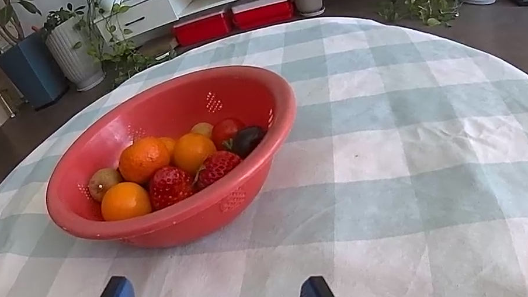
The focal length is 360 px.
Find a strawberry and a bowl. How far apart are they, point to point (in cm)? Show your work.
Strawberry: at (169, 186), depth ≈ 24.6 cm
Bowl: at (253, 93), depth ≈ 27.3 cm
Difference across the image ≈ 9.6 cm
Depth difference = 27.3 - 24.6 = 2.7 cm
Distance = sqrt(difference across the image^2 + depth difference^2) = sqrt(9.6^2 + 2.7^2) = 10.0 cm
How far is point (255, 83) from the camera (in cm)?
26.7
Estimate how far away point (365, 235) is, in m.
0.191
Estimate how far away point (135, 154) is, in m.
0.256
